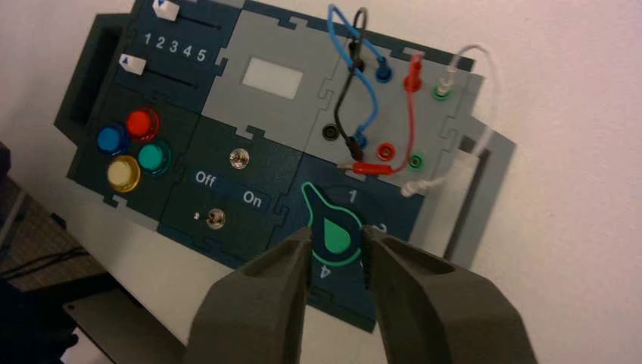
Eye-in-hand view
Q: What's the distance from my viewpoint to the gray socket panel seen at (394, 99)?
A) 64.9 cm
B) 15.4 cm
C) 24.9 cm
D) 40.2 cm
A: C)
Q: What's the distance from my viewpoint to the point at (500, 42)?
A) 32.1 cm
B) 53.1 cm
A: A)
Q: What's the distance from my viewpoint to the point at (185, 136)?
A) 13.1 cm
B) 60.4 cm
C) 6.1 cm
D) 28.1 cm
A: D)
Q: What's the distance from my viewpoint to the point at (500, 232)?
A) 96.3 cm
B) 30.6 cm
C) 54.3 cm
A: B)
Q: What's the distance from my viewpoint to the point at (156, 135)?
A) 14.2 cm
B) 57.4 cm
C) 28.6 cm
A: C)
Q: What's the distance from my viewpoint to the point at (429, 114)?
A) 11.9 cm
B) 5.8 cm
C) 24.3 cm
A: C)
